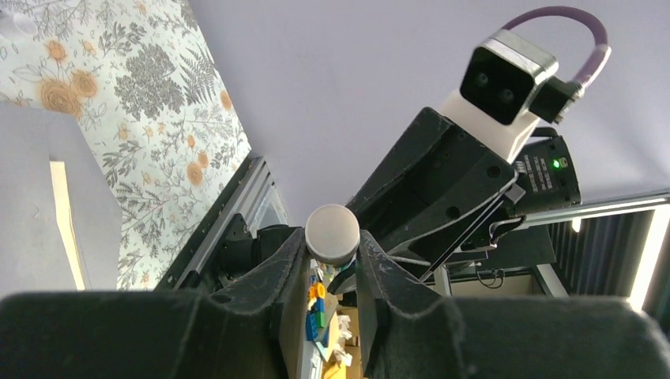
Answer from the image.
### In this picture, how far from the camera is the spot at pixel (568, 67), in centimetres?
About 64.9 centimetres

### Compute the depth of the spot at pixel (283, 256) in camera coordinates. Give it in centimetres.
About 10.8 centimetres

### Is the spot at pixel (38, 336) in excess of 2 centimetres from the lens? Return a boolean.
True

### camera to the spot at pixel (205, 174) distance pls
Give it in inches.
About 23.2 inches

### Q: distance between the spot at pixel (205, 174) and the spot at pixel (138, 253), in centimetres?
About 20.3 centimetres

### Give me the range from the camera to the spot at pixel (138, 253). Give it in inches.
About 16.4 inches

